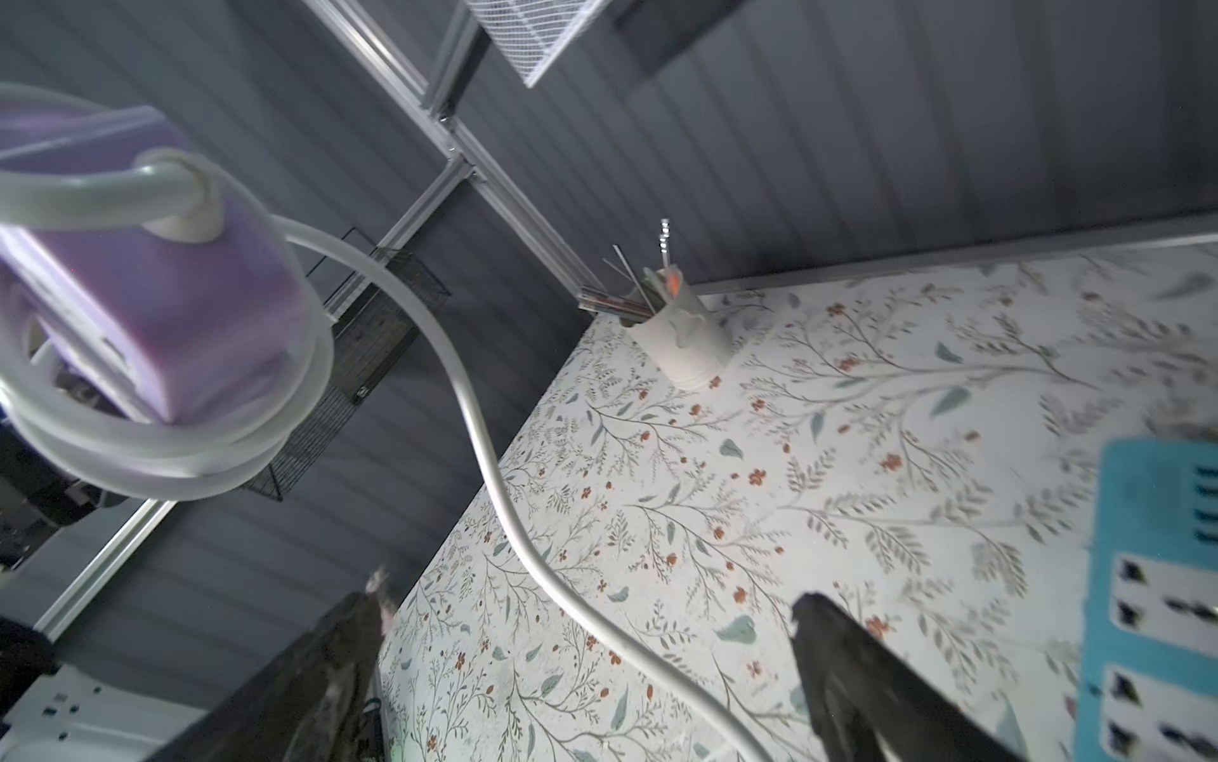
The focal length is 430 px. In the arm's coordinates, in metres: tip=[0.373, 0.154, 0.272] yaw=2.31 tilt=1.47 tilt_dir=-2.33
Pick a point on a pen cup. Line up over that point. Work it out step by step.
Pen cup: at (682, 340)
Spot straight below the gripper: below the image
Error right in the image ≈ -0.012 m
Error up in the image ≈ 0.374 m
Image right, in the arm's axes = (cos(yaw), sin(yaw)) = (cos(2.31), sin(2.31)) = (-0.674, 0.739)
Image up, in the arm's axes = (-sin(yaw), cos(yaw)) = (-0.739, -0.674)
Move = error right × image right + error up × image up = -0.012 × (-0.674, 0.739) + 0.374 × (-0.739, -0.674) = (-0.268, -0.261) m
Target = tip + move = (0.373, 0.154) + (-0.268, -0.261) = (0.105, -0.107) m
Distance to move = √((-0.268)² + (-0.261)²) = 0.374 m
Lined up to begin with (within 0.02 m)? 0.374 ≥ 0.02, so no
